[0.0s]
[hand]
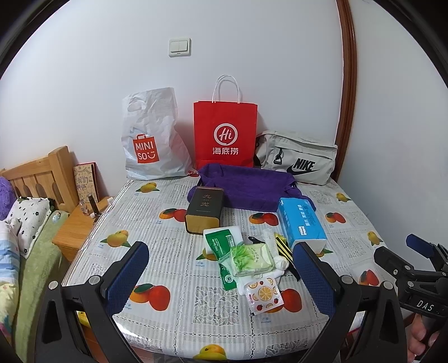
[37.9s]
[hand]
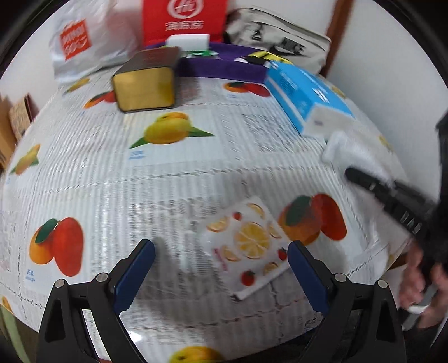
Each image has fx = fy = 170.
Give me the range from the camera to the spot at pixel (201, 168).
Seen from the camera, the spot at pixel (201, 168) lies at a depth of 15.3 cm.
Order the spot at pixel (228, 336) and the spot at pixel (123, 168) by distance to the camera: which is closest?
Measured from the camera, the closer of the spot at pixel (228, 336) and the spot at pixel (123, 168) is the spot at pixel (228, 336).
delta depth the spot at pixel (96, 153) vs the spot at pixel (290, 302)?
How much farther the spot at pixel (96, 153) is than the spot at pixel (290, 302) from the camera: 4.5 cm.
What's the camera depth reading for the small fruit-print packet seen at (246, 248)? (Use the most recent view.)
The small fruit-print packet seen at (246, 248) is at a depth of 12.2 cm.
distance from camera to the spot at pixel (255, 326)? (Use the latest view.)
The depth at the spot at pixel (255, 326) is 9.2 cm.
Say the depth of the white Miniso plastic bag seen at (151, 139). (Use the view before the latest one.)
The estimated depth of the white Miniso plastic bag seen at (151, 139) from the camera is 50.2 cm.
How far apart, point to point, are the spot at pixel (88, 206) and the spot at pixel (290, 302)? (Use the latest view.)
As the crow flies, the spot at pixel (88, 206) to the spot at pixel (290, 302) is 18.4 cm.
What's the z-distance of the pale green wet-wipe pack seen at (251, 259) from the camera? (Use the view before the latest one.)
The depth of the pale green wet-wipe pack seen at (251, 259) is 28.8 cm.
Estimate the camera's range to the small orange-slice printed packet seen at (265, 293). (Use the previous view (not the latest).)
In camera coordinates, the small orange-slice printed packet seen at (265, 293) has a depth of 26.5 cm.
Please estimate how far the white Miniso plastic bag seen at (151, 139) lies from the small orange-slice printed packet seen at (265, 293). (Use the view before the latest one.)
The real-world distance between the white Miniso plastic bag seen at (151, 139) and the small orange-slice printed packet seen at (265, 293) is approximately 52.2 cm.
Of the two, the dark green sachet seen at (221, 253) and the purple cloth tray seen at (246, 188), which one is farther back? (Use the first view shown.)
Given the dark green sachet seen at (221, 253) and the purple cloth tray seen at (246, 188), the farther one from the lens is the purple cloth tray.
